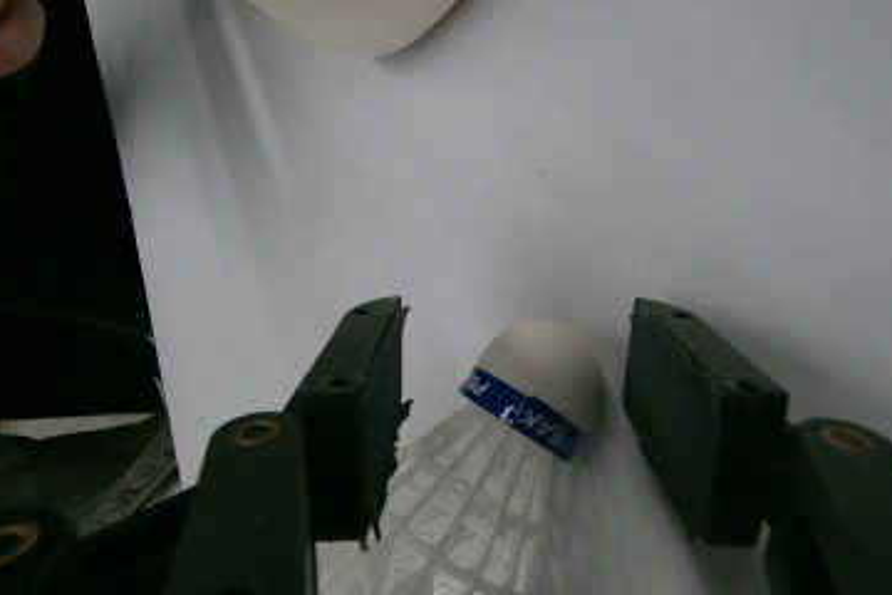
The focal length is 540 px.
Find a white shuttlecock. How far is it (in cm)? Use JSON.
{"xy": [464, 514], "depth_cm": 10.2}
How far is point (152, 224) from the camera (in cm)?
25.0
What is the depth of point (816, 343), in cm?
9.5
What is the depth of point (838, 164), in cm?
9.8
